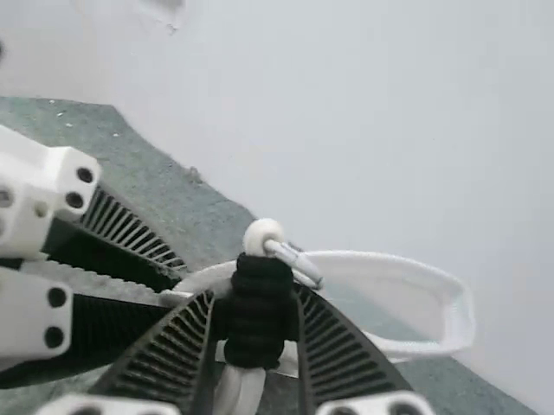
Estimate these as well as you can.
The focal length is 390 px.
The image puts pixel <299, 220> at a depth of 0.52 meters.
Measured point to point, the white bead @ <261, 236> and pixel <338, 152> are 0.36 meters apart.
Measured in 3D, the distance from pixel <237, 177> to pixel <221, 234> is 0.10 meters.
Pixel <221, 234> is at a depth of 0.50 meters.
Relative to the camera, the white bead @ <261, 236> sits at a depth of 0.13 meters.
